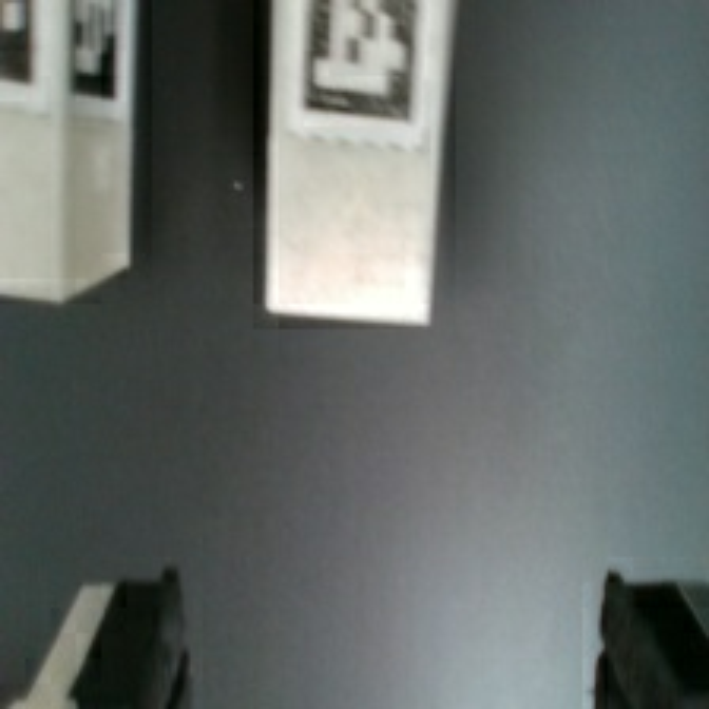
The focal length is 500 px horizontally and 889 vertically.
(1) If you measured from the camera, would the spot at (390, 261) or the spot at (495, 238) be closer?
Solution: The spot at (390, 261).
(2) The spot at (368, 422) is how far from the camera? In millimeters, please.
Solution: 126 mm.
(3) What's the depth to the spot at (517, 36)? In millimeters, please.
Solution: 116 mm.
